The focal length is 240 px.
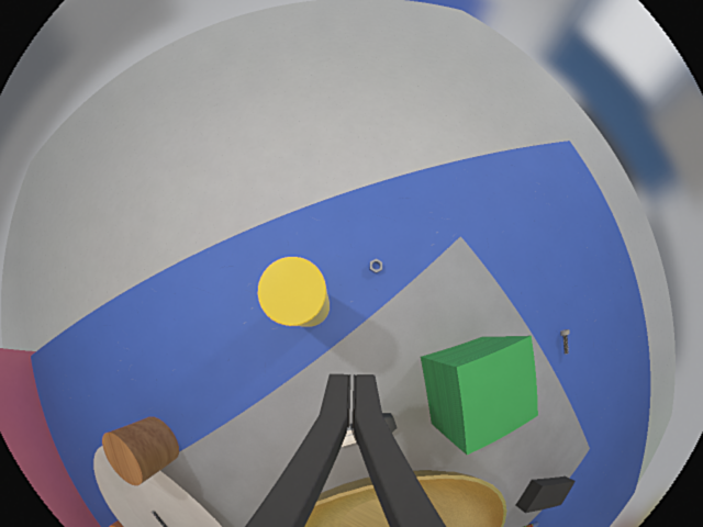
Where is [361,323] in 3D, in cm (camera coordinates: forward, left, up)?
(18.0, -0.8, -4.5)

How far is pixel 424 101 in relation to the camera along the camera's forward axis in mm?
1397

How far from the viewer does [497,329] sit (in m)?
0.18

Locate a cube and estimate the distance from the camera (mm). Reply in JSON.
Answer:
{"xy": [481, 389], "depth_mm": 113}

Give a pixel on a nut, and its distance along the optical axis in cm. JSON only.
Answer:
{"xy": [376, 261], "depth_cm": 19.0}

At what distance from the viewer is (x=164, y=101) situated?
131.7cm

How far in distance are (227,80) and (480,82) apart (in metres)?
2.22

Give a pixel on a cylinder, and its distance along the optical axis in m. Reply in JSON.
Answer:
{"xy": [293, 292], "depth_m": 0.106}

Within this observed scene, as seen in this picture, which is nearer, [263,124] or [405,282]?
[405,282]

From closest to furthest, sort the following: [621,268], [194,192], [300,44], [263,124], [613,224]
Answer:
[621,268], [613,224], [194,192], [263,124], [300,44]

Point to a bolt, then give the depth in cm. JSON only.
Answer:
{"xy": [565, 339], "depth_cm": 17.9}

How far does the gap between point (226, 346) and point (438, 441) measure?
192mm

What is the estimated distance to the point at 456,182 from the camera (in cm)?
22.1

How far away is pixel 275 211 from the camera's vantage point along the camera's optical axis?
109.2cm

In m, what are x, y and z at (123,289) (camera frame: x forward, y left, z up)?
(0.923, 1.273, -0.144)

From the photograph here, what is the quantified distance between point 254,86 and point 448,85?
1.53m

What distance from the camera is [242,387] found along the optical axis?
0.16 metres

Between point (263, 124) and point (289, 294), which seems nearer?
point (289, 294)

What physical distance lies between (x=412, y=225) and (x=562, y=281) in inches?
7.76

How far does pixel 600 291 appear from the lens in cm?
20.5

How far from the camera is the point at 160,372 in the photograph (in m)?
0.15
